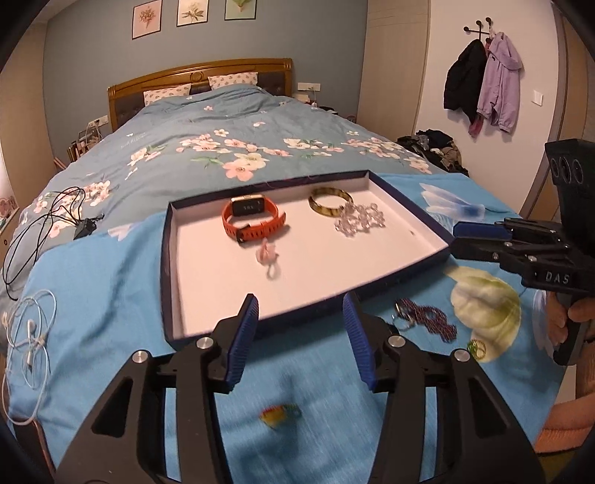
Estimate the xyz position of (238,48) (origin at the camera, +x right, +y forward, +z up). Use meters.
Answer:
(-0.572, 1.506, 1.773)

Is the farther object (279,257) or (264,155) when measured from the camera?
(264,155)

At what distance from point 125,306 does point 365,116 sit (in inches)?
107.21

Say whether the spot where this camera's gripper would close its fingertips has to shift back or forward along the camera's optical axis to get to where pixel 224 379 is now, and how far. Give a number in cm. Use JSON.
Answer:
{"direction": "back", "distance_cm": 6.9}

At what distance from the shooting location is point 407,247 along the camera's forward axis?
0.25 metres

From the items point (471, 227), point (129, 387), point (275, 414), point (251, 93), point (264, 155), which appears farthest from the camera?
point (251, 93)

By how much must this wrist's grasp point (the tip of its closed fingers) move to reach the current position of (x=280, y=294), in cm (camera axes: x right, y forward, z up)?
(-1.7, 6.5, -1.2)

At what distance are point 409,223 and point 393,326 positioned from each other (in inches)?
6.56

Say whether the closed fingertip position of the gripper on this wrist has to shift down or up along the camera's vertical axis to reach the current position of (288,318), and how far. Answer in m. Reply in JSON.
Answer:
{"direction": "down", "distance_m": 0.021}

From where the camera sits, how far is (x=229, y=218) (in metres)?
0.27

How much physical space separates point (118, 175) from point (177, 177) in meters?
0.37

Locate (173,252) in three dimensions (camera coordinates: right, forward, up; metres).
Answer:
(-0.132, 0.212, -0.013)

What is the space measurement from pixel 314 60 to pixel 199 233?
2421 millimetres

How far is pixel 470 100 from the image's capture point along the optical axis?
973 mm

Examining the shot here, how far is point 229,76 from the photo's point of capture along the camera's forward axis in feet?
4.94

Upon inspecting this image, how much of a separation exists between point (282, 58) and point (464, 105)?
165.3 centimetres

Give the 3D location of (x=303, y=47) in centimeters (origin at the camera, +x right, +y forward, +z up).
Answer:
(2.8, 168.0, 191.7)

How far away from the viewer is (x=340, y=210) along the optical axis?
28.0 centimetres

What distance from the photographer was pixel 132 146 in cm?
70.3

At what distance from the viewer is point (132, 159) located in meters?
0.61

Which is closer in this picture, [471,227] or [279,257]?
[471,227]

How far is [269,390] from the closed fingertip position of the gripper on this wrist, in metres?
0.07

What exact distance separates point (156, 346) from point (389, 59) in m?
2.57

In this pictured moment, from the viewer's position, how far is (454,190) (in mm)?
396

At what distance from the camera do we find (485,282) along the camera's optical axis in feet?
0.69

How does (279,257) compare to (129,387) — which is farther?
(279,257)

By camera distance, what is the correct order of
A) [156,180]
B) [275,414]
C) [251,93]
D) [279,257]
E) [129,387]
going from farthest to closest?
1. [251,93]
2. [156,180]
3. [279,257]
4. [275,414]
5. [129,387]
